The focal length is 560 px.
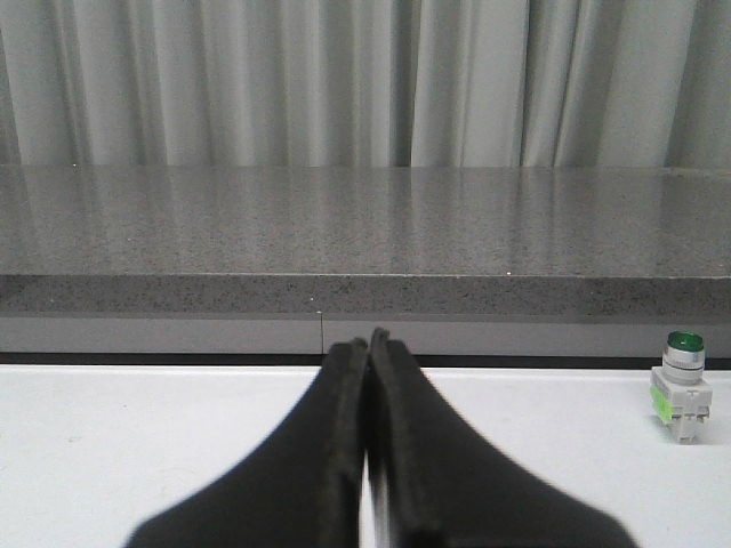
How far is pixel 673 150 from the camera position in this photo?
1.147m

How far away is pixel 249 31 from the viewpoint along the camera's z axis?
1.055m

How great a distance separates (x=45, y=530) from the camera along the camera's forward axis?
0.363 m

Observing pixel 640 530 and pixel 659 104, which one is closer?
pixel 640 530

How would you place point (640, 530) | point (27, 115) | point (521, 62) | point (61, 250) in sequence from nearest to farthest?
1. point (640, 530)
2. point (61, 250)
3. point (521, 62)
4. point (27, 115)

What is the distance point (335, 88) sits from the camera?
43.14 inches

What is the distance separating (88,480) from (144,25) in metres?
0.937

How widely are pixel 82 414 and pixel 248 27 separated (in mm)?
793

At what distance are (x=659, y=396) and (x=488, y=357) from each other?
0.159 metres

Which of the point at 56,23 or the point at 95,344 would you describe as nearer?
the point at 95,344

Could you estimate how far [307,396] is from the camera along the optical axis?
9.6 centimetres

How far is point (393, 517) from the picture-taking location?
72 millimetres

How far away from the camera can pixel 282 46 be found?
1093mm

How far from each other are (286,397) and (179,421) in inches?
3.60

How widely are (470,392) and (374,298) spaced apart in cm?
12.2

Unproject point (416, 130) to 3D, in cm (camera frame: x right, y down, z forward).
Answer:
(9.8, -23.1, 109.8)

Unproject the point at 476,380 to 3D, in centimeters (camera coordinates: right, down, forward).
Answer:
(10.5, 12.5, 53.2)

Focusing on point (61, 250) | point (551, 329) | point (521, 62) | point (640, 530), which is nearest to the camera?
point (640, 530)

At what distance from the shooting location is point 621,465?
416mm

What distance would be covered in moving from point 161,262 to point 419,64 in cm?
67.9

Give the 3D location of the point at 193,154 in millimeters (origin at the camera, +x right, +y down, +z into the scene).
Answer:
(-357, -194, 1162)

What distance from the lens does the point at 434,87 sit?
1077 millimetres

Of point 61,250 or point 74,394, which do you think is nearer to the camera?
point 74,394
